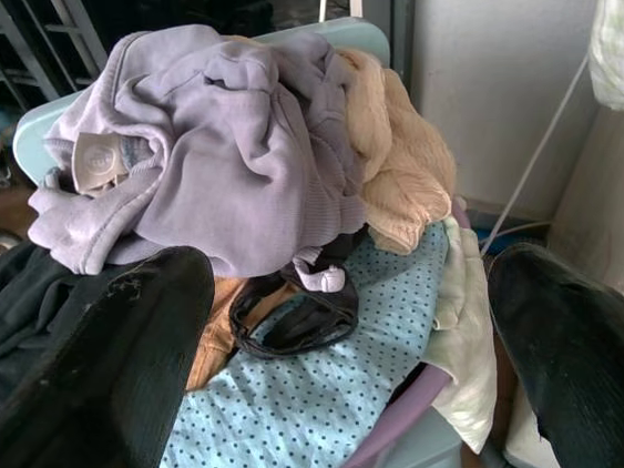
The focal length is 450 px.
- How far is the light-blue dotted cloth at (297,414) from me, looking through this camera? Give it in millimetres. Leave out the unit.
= 227
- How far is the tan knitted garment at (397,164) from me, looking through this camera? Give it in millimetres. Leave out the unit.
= 320
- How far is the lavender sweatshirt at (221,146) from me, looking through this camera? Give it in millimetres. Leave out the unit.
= 263
